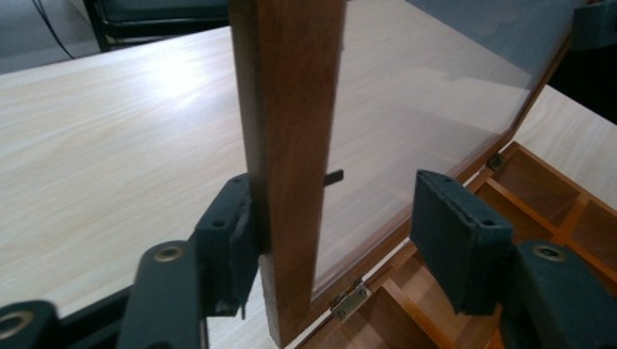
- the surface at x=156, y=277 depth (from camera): 6.0 cm.
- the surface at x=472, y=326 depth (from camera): 21.6 cm.
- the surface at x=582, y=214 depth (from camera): 24.9 cm.
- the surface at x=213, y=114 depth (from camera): 30.3 cm.
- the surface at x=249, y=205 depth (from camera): 8.3 cm.
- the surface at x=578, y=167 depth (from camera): 35.7 cm.
